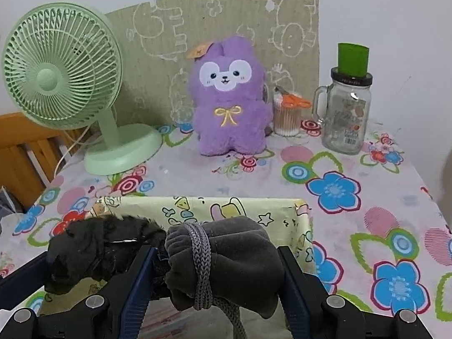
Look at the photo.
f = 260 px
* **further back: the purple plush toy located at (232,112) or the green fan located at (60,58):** The purple plush toy
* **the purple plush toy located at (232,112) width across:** 12 cm
